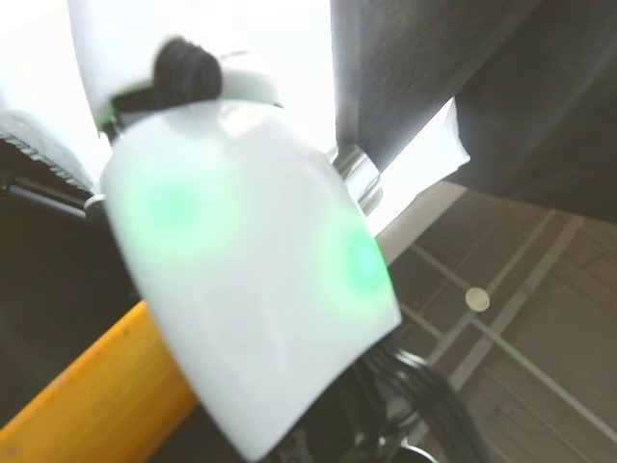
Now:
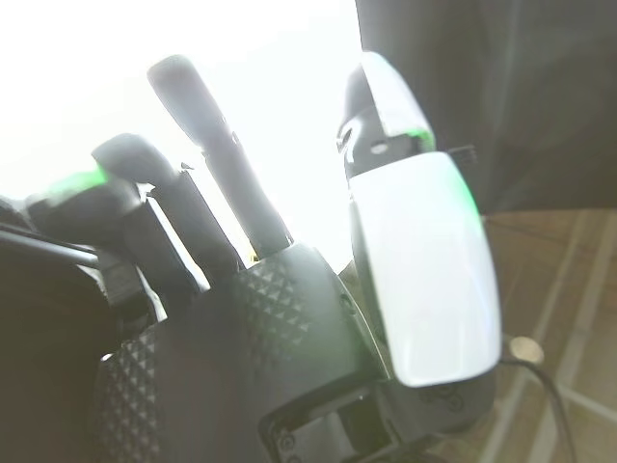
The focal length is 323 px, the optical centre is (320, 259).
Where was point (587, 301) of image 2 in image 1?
[541, 267]
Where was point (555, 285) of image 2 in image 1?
[521, 246]
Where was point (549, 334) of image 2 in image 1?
[500, 288]
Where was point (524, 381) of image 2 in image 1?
[467, 323]
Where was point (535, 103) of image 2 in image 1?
[587, 124]
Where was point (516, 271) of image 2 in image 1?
[492, 226]
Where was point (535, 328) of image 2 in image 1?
[490, 283]
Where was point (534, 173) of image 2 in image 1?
[553, 179]
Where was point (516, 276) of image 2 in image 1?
[490, 230]
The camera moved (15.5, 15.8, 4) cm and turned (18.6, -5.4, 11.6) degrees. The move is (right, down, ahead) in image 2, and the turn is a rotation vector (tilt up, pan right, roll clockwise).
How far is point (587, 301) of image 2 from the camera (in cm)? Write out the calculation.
Same point in image 1: (541, 267)
Lens distortion: too large to triangulate
Depth by eye ~ 227.1 cm
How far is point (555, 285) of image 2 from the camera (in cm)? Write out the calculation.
Same point in image 1: (521, 246)
Lens distortion: too large to triangulate
Depth by eye ~ 238.8 cm
